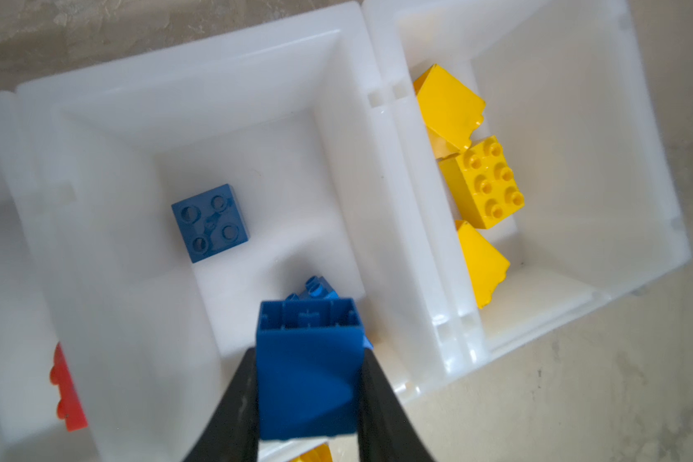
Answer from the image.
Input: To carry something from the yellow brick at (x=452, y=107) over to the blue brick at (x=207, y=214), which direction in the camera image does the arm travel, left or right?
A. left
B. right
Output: A
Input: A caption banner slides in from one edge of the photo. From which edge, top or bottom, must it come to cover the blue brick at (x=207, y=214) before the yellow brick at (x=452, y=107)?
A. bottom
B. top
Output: A
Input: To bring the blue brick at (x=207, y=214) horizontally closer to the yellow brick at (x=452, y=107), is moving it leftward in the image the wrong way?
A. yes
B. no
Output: A
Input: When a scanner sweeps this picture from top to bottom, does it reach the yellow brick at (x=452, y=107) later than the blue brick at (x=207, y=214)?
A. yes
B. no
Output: B
